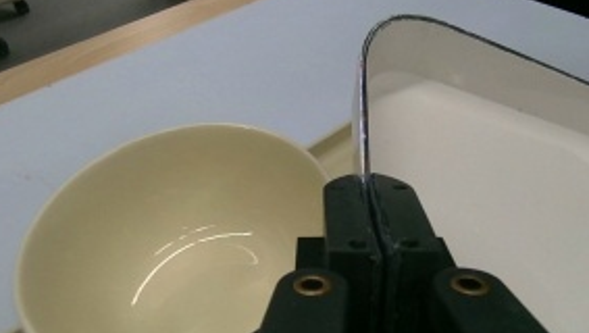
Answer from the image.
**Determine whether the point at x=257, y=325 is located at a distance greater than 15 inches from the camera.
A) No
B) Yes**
A) No

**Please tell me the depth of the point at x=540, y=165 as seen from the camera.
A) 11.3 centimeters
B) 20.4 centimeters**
B) 20.4 centimeters

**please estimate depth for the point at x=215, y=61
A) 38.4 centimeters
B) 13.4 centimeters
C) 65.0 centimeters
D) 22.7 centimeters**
A) 38.4 centimeters

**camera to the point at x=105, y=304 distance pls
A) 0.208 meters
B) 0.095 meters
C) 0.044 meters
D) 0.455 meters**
A) 0.208 meters

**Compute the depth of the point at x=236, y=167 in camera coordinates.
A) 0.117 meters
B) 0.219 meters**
B) 0.219 meters

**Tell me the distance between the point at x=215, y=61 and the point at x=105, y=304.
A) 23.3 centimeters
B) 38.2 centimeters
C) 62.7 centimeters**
A) 23.3 centimeters

